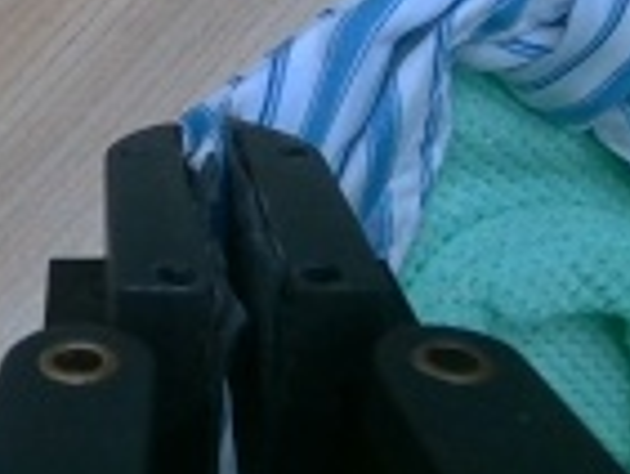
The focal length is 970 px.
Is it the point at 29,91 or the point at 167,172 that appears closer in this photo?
the point at 167,172

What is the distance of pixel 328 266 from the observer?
0.248 ft

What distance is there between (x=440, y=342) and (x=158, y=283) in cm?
2.1

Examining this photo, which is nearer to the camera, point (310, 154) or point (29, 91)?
point (310, 154)

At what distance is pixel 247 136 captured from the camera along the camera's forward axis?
0.298ft

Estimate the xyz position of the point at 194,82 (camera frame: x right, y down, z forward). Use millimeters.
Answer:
(-22, -28, 178)

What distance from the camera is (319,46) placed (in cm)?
9.6

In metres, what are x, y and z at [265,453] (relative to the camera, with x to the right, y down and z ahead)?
(-0.004, 0.017, 0.080)

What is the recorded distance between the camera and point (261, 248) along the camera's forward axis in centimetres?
7.9

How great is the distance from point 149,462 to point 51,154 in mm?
116

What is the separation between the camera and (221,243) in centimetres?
9.4

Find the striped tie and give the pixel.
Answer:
[319,118]

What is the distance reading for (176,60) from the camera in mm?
179

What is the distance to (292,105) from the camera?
0.094 meters

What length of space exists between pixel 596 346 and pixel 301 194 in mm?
93

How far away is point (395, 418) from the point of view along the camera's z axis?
69mm
